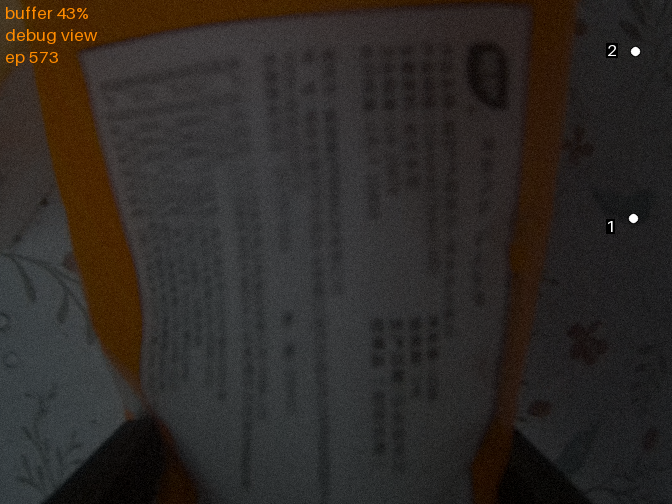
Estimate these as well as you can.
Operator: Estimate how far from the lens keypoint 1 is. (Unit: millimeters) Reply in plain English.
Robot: I'd say 162 millimeters.
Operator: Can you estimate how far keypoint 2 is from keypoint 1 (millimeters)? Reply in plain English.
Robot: Around 57 millimeters, point to point.
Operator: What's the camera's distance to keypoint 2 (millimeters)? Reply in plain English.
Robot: 151 millimeters, roughly.
